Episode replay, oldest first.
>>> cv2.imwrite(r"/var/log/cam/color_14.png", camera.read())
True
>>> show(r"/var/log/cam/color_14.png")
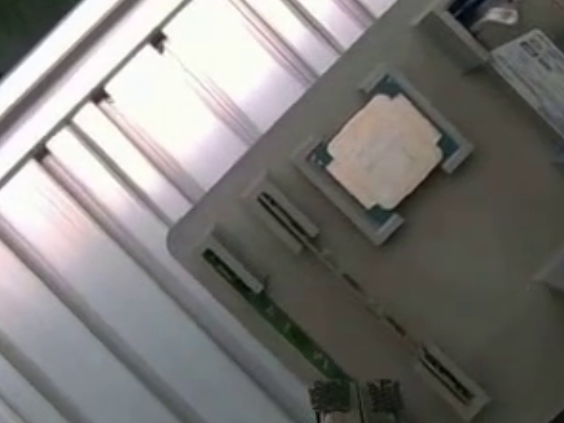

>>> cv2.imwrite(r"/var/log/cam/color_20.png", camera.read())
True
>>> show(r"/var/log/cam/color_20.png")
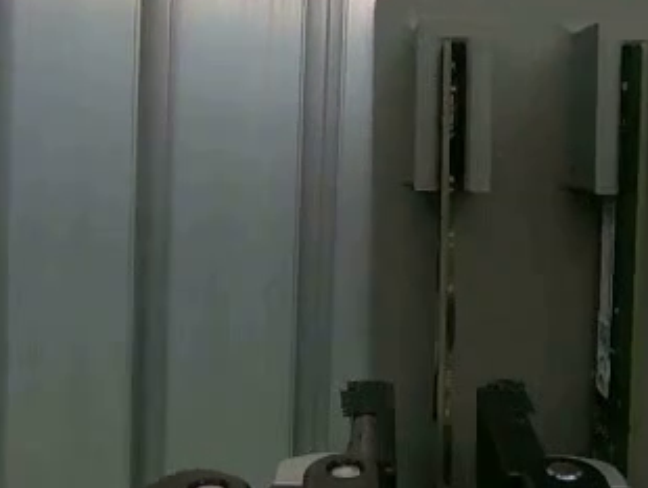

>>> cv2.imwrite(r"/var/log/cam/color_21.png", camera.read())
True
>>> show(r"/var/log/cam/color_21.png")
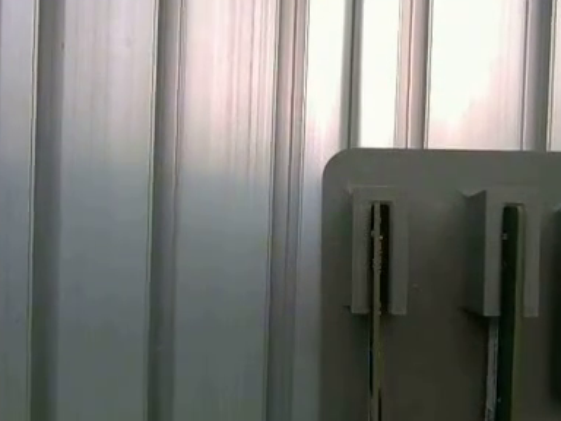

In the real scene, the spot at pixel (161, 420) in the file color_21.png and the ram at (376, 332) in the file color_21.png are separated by eight centimetres, point to point.
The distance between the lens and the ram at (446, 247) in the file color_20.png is seventeen centimetres.
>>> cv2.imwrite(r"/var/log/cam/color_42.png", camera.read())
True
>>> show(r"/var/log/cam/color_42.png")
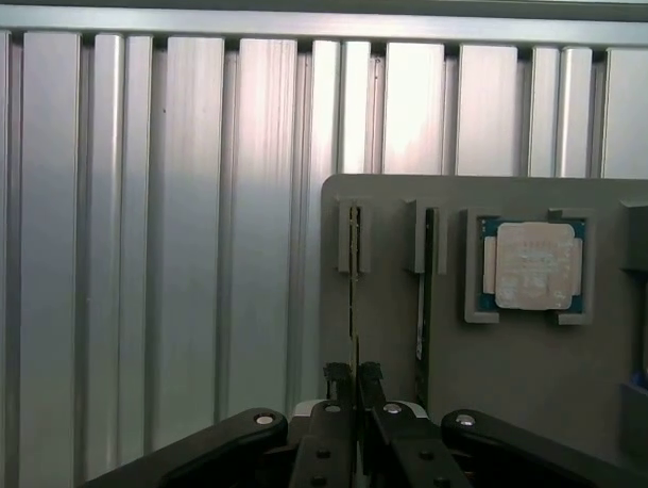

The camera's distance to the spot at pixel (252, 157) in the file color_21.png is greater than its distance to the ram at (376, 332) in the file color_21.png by four centimetres.
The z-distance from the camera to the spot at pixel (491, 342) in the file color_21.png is sixteen centimetres.
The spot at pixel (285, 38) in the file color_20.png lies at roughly nineteen centimetres from the camera.
